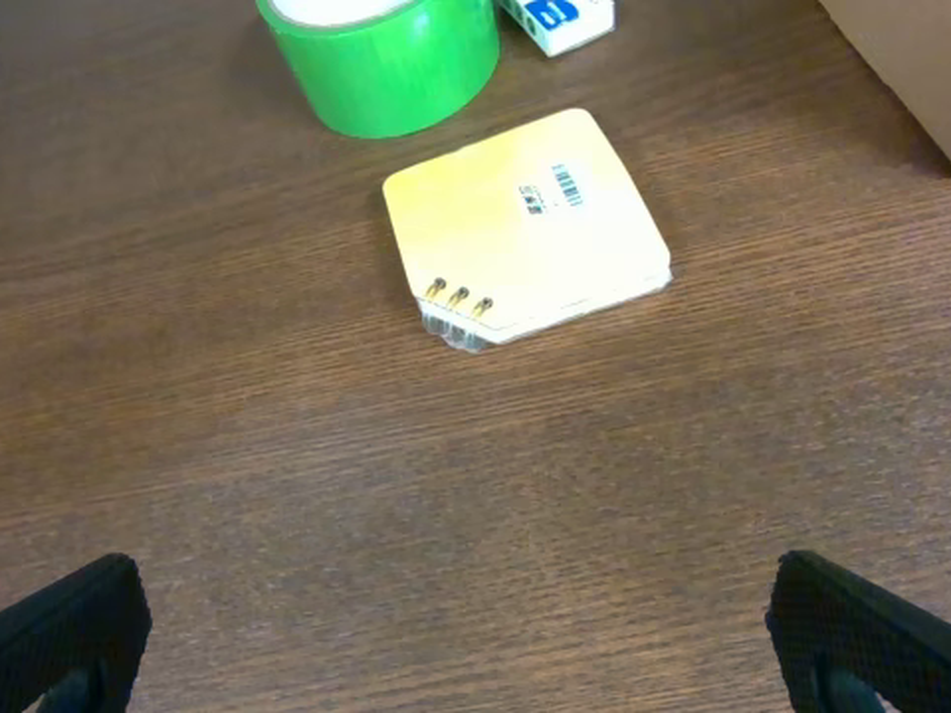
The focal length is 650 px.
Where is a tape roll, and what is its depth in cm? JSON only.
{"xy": [393, 58], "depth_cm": 23.2}
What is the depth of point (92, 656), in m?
0.08
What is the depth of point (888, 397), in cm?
17.6
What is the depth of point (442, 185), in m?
0.23
